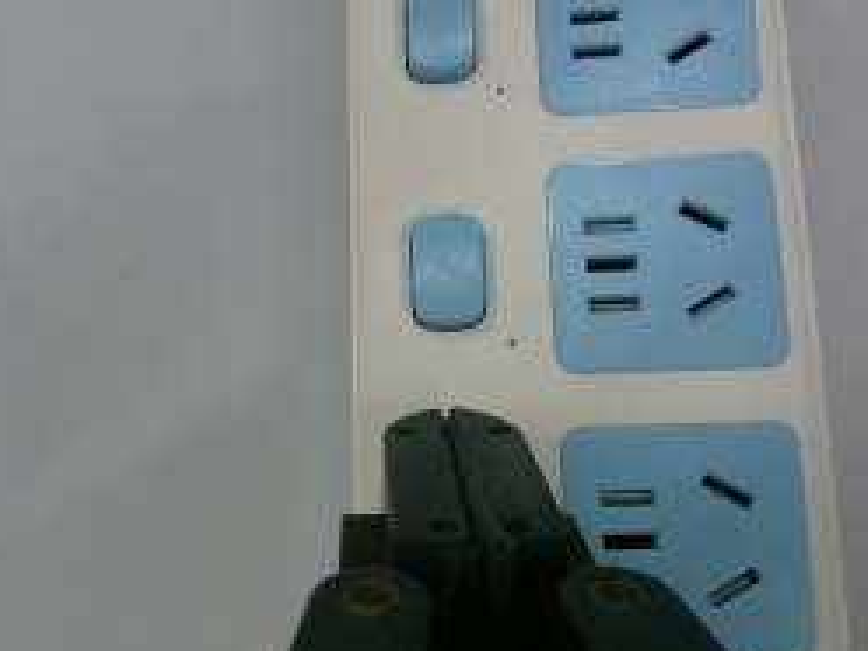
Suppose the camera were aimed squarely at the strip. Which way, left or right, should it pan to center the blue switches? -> left
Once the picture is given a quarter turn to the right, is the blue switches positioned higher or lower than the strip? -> higher
